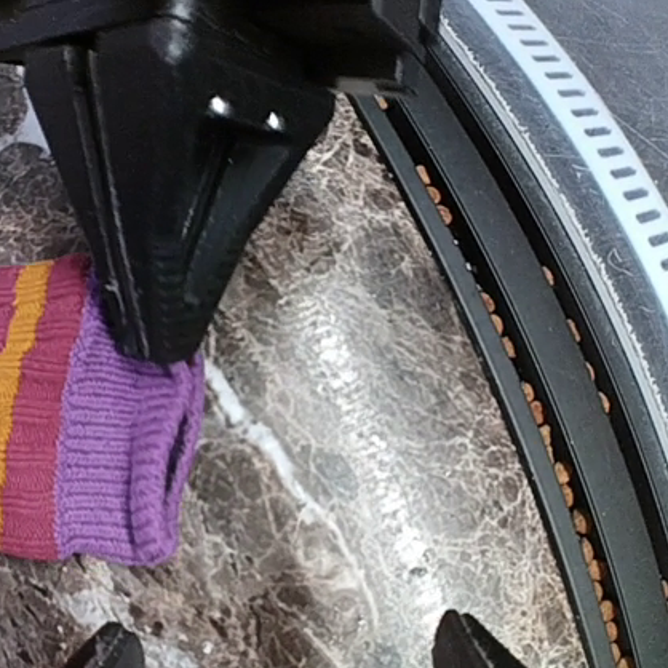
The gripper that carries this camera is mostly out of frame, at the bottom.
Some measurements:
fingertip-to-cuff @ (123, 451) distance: 6.6 cm.
